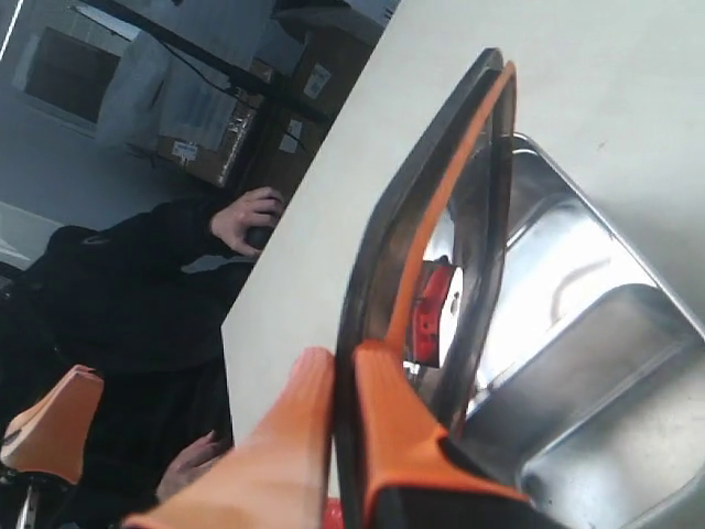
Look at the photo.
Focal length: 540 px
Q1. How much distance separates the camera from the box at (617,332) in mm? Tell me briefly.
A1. Estimated at 244 mm.

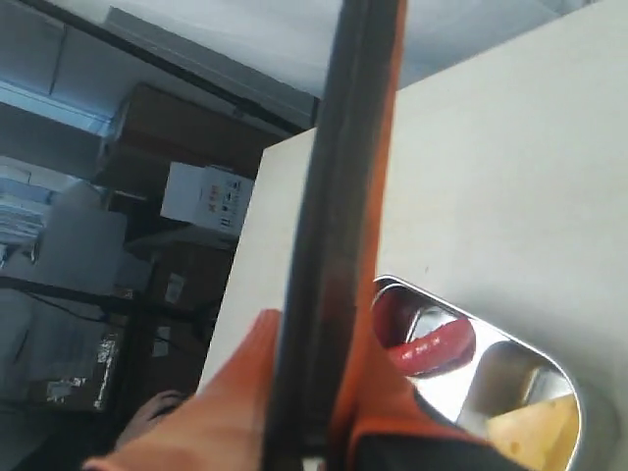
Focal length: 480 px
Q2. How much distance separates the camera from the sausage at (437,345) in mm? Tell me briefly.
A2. Estimated at 407 mm.

